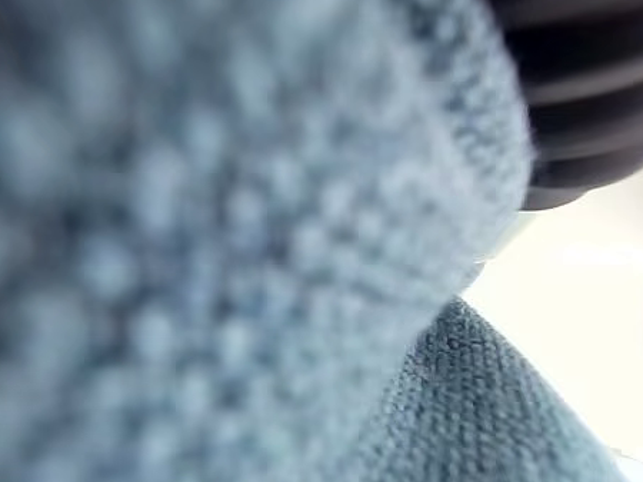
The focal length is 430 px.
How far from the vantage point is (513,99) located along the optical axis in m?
0.07

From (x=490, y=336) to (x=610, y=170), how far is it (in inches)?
1.62

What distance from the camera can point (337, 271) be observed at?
0.05m

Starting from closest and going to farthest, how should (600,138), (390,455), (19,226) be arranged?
1. (19,226)
2. (390,455)
3. (600,138)

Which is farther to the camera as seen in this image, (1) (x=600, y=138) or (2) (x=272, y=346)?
(1) (x=600, y=138)

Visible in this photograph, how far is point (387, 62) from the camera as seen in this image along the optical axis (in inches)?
1.95

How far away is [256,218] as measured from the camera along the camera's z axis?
4.3 centimetres

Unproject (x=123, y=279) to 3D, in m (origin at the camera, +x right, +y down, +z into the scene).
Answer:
(-0.019, 0.004, 0.039)

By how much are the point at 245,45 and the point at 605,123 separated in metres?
0.07

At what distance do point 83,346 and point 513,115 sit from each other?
0.216ft

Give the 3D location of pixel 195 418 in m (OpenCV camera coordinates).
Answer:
(-0.012, 0.017, 0.041)

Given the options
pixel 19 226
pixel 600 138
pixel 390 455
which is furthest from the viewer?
pixel 600 138

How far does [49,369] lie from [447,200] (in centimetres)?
5.3

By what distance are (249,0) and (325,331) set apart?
0.04 metres

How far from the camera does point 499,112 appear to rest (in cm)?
6.6

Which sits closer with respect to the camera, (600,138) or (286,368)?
(286,368)

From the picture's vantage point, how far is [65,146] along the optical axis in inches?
1.46

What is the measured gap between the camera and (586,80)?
6.9cm

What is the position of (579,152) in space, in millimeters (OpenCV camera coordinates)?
(47, -16, 85)

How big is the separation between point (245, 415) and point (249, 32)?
3.8 cm

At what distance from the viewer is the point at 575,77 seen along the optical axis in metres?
0.07

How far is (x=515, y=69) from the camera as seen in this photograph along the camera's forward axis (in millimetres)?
66
